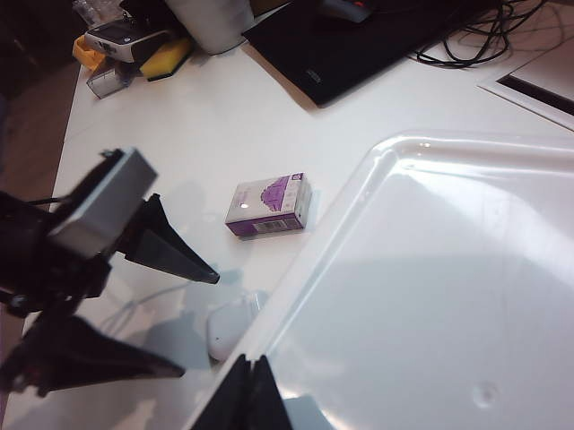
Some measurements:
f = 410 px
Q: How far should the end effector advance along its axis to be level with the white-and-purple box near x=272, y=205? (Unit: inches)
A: 10.4 inches
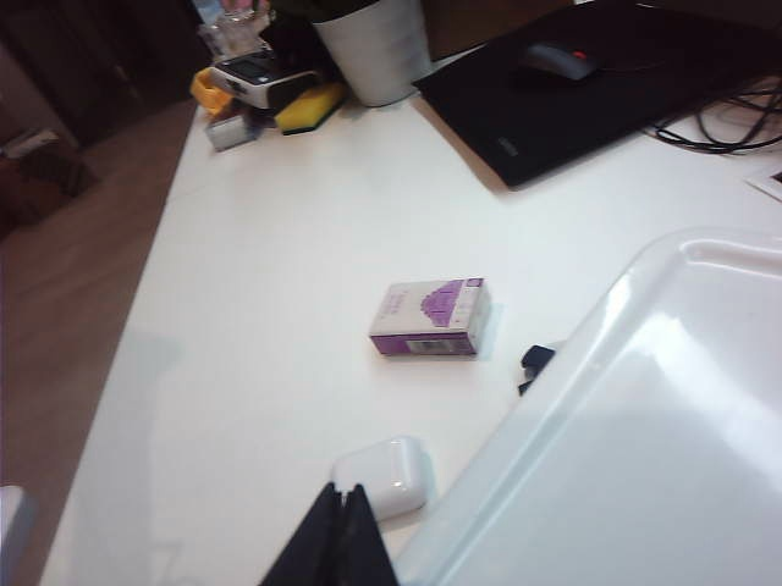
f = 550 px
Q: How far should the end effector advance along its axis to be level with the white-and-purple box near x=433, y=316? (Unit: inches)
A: 9.9 inches
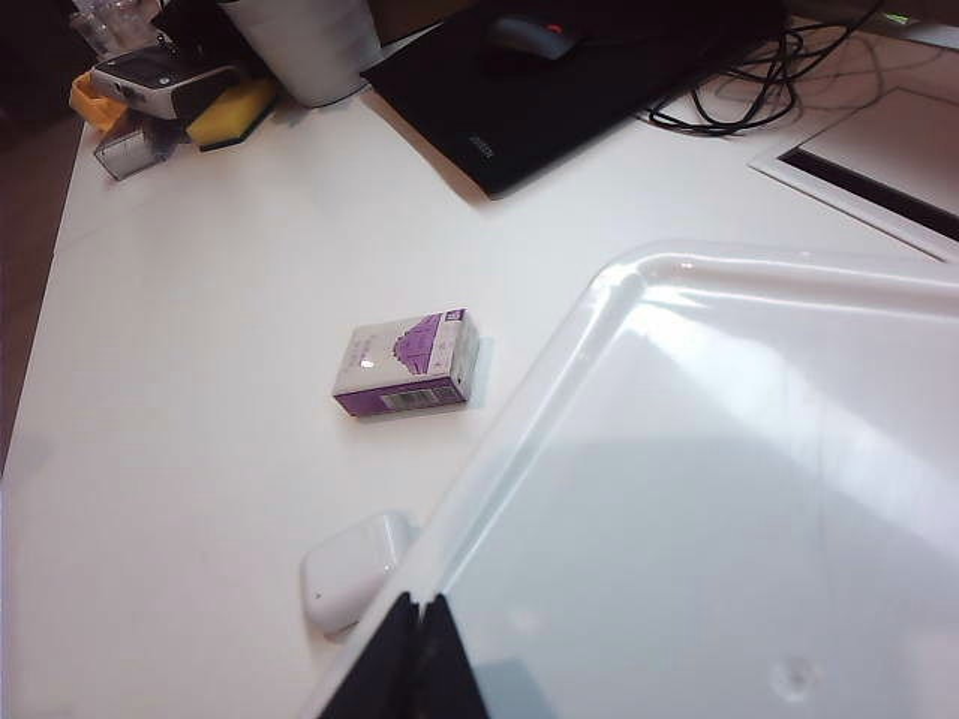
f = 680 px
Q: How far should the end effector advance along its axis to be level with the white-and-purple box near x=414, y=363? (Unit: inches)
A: 10.1 inches
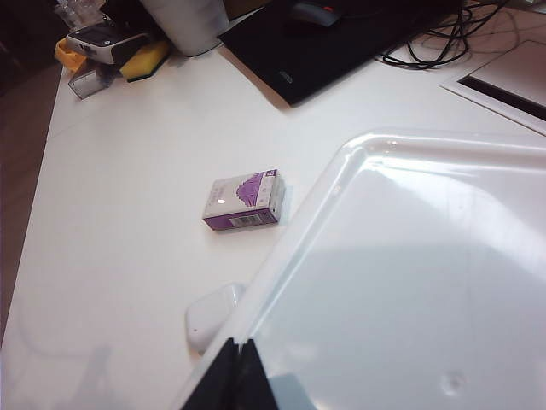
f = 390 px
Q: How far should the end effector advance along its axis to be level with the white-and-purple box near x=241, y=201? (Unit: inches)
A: 10.4 inches
